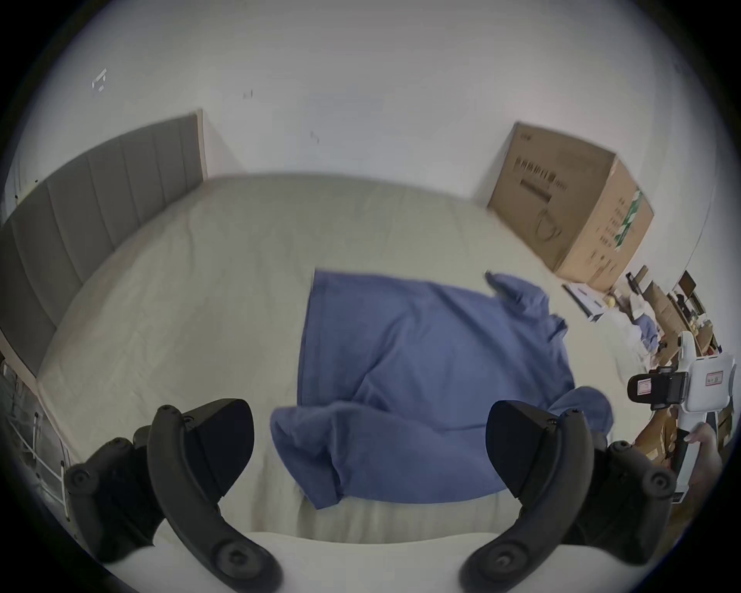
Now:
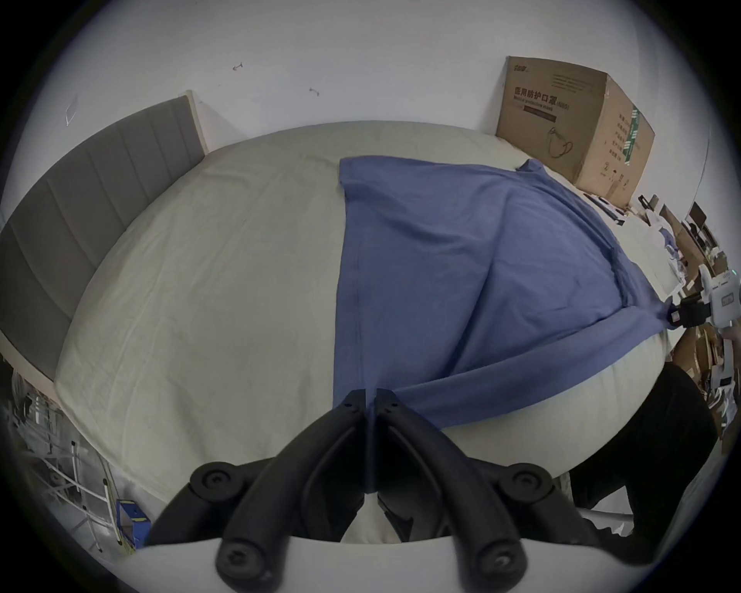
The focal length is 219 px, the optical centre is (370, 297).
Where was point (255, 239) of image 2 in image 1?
[205, 339]
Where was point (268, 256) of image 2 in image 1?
[210, 365]
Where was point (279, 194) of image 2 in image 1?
[236, 284]
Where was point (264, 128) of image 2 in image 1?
[262, 167]
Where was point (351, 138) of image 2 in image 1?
[331, 207]
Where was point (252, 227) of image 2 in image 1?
[205, 324]
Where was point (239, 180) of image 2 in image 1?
[212, 246]
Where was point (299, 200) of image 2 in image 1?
[249, 300]
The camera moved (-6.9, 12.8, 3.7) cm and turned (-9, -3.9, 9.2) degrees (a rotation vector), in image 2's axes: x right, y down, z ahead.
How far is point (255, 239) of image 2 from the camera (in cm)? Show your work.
In image 1: (205, 339)
Lens distortion: too large to triangulate
Estimated depth ≈ 24.3 cm
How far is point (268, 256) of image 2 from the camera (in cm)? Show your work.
In image 1: (210, 365)
Lens distortion: too large to triangulate
Estimated depth ≈ 22.3 cm
